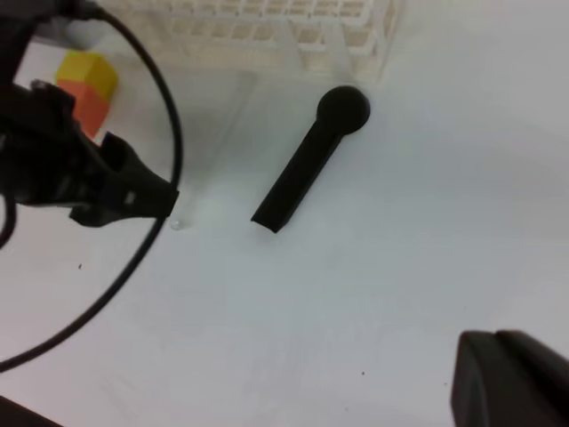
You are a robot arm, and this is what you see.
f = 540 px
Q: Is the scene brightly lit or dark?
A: The scene is brightly lit.
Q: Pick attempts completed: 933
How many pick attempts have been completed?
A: 933 pick attempts have been completed.
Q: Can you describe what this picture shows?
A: A black object with a rounded end lies on a white surface, with a white slotted rack at the top, a yellow and orange block at the left, and black gripper parts and a cable at the edges.
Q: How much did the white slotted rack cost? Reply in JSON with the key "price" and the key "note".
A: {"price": null, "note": "The price can't be told from the photo."}
Q: Work out how far the yellow-and-orange block at pixel (88,84) is from the camera's viewpoint. (Unit: cm)
A: 46.2 centimetres
Q: What's the z-distance of the point at pixel (343,110) from the camera in cm?
A: 43.7 centimetres
